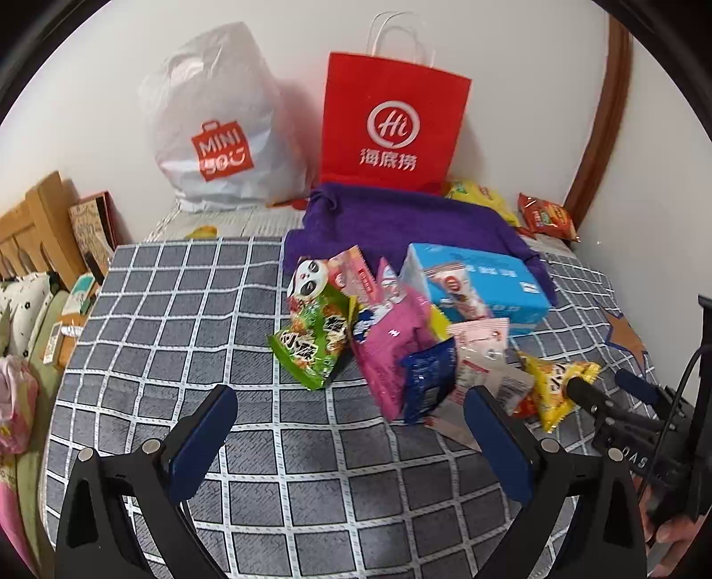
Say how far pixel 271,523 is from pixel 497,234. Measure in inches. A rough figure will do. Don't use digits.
Twenty inches
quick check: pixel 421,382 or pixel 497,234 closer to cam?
Pixel 421,382
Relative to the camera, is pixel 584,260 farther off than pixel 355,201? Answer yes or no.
Yes
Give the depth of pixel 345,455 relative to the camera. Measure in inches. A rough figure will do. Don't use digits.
Seven inches
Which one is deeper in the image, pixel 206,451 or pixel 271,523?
Pixel 271,523
